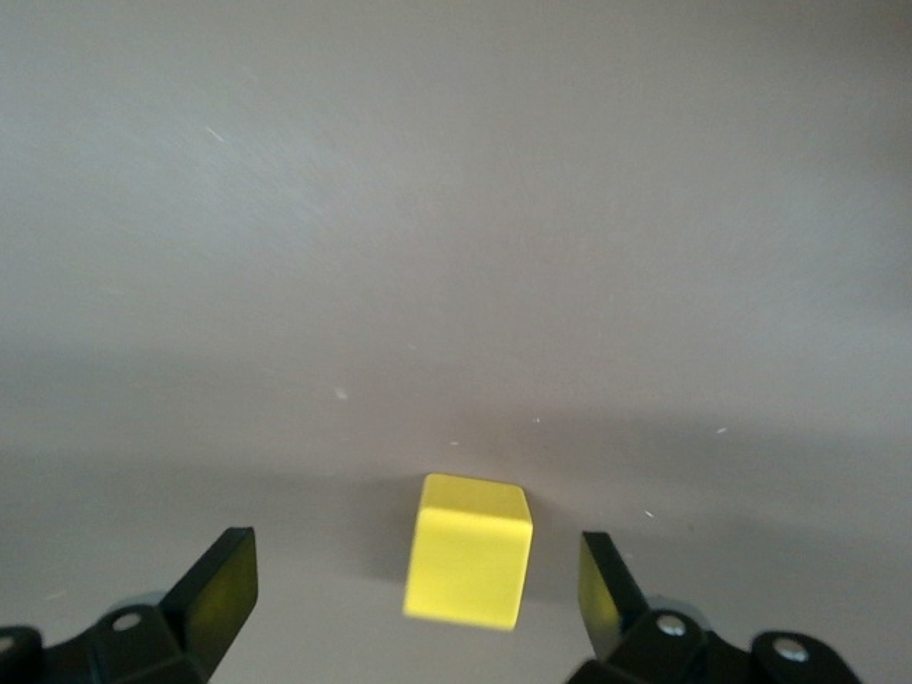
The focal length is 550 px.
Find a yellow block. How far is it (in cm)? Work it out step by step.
Location: (469, 549)
Opposite edges: (459, 623), (481, 479)
Size in pixels = √((481 - 459)² + (623 - 479)²) = 146 px
True size ≈ 6.6 cm
Distance = focal length · true size / size in pixels = 550 · 6.6 / 146 = 24.9 cm
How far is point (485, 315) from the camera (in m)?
0.275
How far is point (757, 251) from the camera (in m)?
0.266
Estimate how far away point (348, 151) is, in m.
0.271
